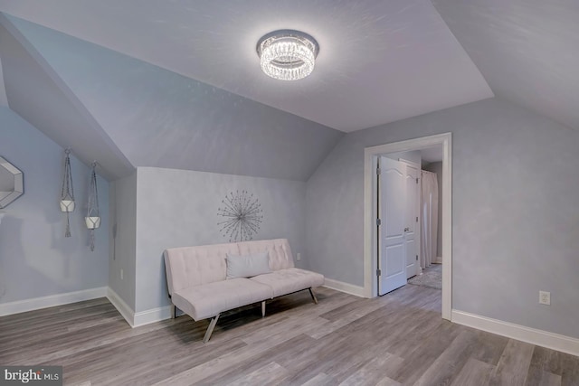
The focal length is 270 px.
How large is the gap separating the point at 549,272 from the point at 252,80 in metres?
3.19

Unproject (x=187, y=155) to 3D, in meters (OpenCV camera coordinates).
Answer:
(-1.16, -0.42, 3.09)

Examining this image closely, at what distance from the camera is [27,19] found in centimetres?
164

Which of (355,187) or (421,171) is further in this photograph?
(421,171)

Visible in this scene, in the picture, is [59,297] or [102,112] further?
[59,297]

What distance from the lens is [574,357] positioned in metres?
2.27

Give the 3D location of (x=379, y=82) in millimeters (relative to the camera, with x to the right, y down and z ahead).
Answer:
(806, -988, 2428)

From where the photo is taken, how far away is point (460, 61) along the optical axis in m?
2.07

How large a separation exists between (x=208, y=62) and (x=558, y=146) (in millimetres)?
3124

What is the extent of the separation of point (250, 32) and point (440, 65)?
58.7 inches

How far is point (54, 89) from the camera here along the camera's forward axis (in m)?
2.28

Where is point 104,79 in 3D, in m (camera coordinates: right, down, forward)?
(-1.45, -0.89, 2.13)

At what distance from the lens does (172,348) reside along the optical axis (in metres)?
2.39

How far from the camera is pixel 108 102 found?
7.50 feet

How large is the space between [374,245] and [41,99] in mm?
4105

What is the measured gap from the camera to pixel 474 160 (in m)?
2.89

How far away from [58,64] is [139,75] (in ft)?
1.68

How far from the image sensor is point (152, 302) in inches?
116

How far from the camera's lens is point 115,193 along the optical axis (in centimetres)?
360

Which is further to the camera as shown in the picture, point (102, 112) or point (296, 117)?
point (296, 117)

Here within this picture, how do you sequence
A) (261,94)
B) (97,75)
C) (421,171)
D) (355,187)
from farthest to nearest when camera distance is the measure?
(421,171) > (355,187) > (261,94) > (97,75)

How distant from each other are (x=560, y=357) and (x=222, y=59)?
3.68m

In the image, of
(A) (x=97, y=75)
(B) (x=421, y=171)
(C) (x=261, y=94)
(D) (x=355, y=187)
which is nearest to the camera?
(A) (x=97, y=75)
